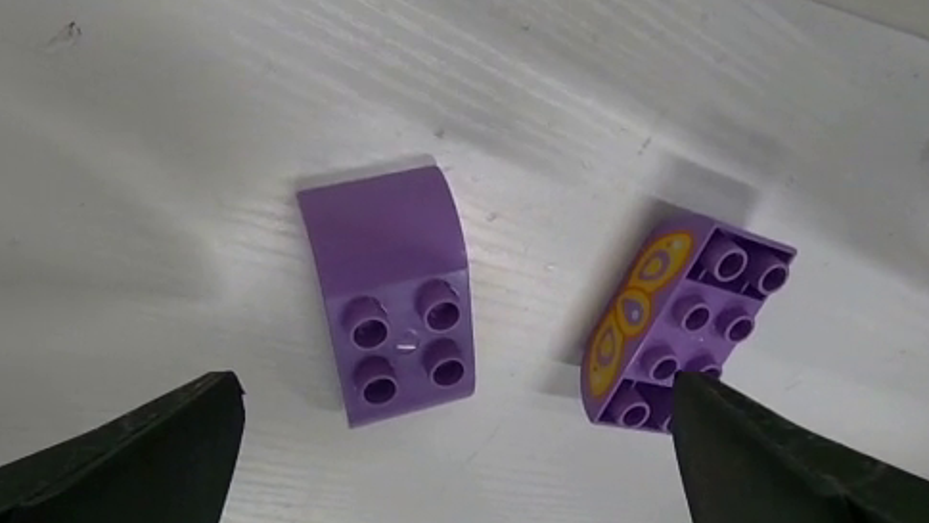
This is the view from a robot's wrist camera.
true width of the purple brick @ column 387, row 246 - 3.1 cm
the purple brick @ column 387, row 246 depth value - 15.8 cm
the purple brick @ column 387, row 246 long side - 5.5 cm
